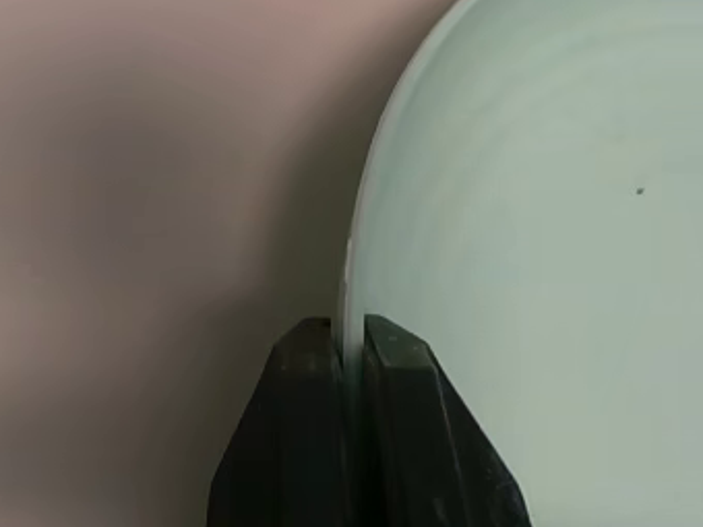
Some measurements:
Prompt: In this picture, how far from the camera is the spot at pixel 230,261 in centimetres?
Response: 14.4

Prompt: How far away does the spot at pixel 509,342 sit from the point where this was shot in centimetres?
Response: 13.9

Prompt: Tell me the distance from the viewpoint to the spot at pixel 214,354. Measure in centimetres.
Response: 14.1

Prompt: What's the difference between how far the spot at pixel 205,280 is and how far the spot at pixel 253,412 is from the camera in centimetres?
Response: 4.8

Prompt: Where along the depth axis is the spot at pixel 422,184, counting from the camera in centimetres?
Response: 13.7

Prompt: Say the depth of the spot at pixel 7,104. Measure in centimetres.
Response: 13.9

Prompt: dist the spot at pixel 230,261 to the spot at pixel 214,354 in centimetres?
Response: 1.7

